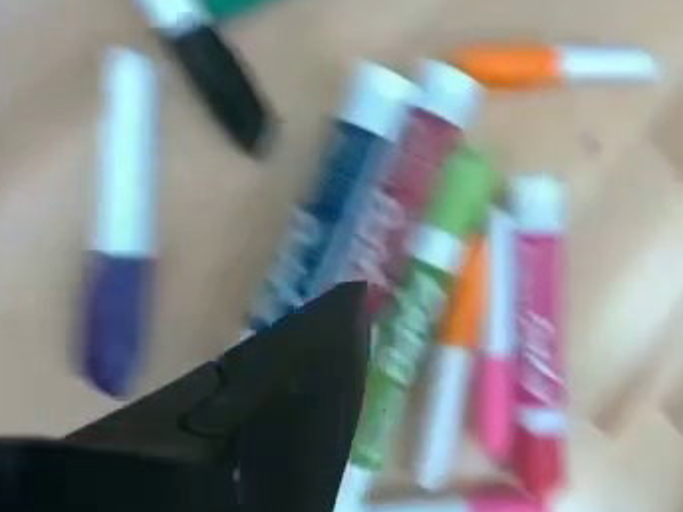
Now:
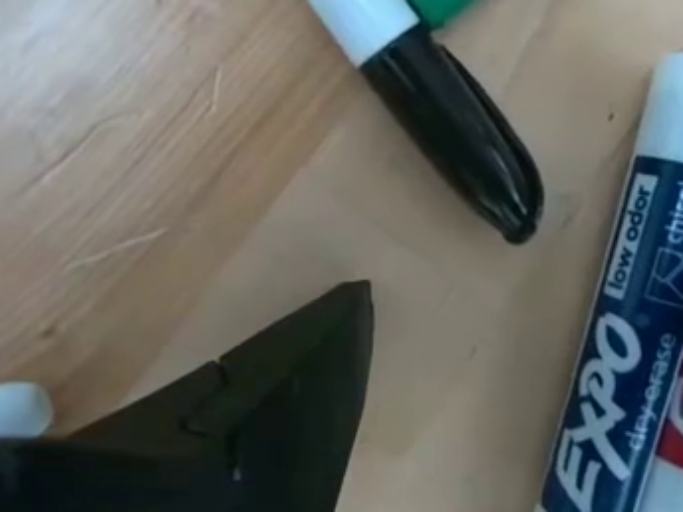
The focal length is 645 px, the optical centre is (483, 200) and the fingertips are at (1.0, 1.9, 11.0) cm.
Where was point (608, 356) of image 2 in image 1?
[297, 234]
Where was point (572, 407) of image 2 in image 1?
[269, 260]
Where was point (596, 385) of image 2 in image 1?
[287, 245]
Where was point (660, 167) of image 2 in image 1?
[344, 126]
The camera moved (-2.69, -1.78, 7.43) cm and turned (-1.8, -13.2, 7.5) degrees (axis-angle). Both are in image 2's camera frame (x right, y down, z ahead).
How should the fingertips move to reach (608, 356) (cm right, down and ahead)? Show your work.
In image 1: (297, 234)
Lens distortion: small
Without the rotation = (297, 234) rotated by (1.8, 13.2, -7.5) degrees = (455, 226)
Parallax in x = 455 - 608 = -153 px
Pixels from centre = 455 - 483 = -28 px
Depth = (focal length * move right - pixels from centre * move ahead) / parallax = (645 * (-2.69) - (-28) * 7.43) / (-153) = (-1735.05 - (-208.04)) / (-153) = -1527.01 / (-153) = 10.0 cm
Right of the camera = (x - centre x) * depth / focal length = (608 - 483) * 10.0 / 645 = 1.9 cm
Down from the camera = (y - centre y) * depth / focal length = (356 - 200) * 10.0 / 645 = 2.4 cm
From the fingertips = (right, down, depth) - fingertips = (1.9, 2.4, 10.0) - (1.0, 1.9, 11.0) = (0.9, 0.5, -1.0) cm
Between the fingers? yes
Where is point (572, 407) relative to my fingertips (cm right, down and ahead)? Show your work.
In image 1: (269, 260)
Lens distortion: small
Without the rotation = (269, 260) rotated by (1.8, 13.2, -7.5) degrees = (433, 254)
Parallax in y = 254 - 407 = -153 px
Pixels from centre = 254 - 200 = 54 px
Depth = (focal length * move down - pixels from centre * move ahead) / parallax = (645 * (-1.78) - 54 * 7.43) / (-153) = (-1148.1 - 401.22) / (-153) = -1549.32 / (-153) = 10.1 cm
Right of the camera = (x - centre x) * depth / focal length = (572 - 483) * 10.1 / 645 = 1.4 cm
Down from the camera = (y - centre y) * depth / focal length = (407 - 200) * 10.1 / 645 = 3.2 cm
From the fingertips = (right, down, depth) - fingertips = (1.4, 3.2, 10.1) - (1.0, 1.9, 11.0) = (0.4, 1.3, -0.9) cm
Between the fingers? yes
